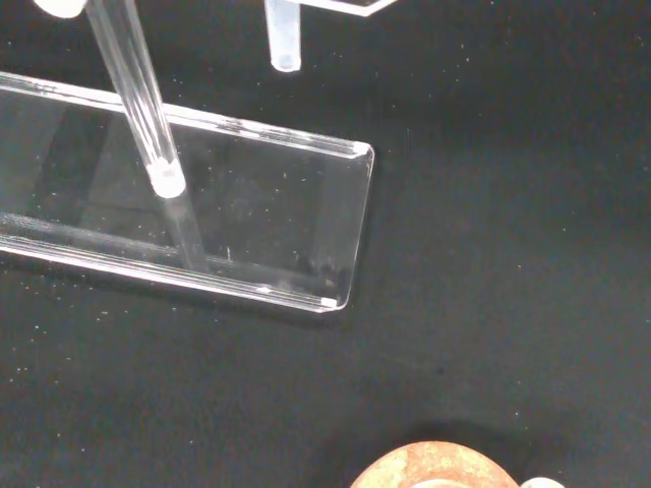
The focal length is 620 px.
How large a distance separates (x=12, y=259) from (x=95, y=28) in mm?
138

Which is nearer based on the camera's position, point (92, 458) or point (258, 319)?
point (92, 458)

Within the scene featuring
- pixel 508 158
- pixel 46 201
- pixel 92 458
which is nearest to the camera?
pixel 92 458

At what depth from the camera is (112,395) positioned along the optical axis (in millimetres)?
274

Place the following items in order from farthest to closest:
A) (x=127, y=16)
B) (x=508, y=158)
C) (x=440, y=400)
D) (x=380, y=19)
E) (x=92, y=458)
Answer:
1. (x=380, y=19)
2. (x=508, y=158)
3. (x=440, y=400)
4. (x=92, y=458)
5. (x=127, y=16)

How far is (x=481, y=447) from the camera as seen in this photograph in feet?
0.902

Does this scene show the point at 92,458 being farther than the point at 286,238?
No

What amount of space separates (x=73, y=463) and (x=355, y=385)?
12.3cm

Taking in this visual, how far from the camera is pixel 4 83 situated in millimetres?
341

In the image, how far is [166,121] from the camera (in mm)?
272

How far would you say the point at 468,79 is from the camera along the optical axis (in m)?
0.366

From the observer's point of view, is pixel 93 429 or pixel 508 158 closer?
pixel 93 429

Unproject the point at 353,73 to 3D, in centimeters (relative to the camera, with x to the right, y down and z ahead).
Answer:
(1.5, -10.0, 36.3)

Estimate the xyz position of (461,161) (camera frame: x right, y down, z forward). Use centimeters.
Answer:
(7.3, -4.6, 34.1)

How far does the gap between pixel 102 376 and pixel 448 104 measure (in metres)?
0.233

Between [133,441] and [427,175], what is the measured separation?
0.641ft

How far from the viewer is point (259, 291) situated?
0.980 feet

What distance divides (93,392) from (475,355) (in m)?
0.174

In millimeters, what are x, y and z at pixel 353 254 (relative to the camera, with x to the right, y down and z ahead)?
(13, 5, 310)

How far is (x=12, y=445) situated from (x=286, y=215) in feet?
0.521

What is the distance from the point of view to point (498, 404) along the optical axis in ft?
0.932

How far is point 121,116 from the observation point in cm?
33.5

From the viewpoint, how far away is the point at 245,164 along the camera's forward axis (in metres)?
0.328
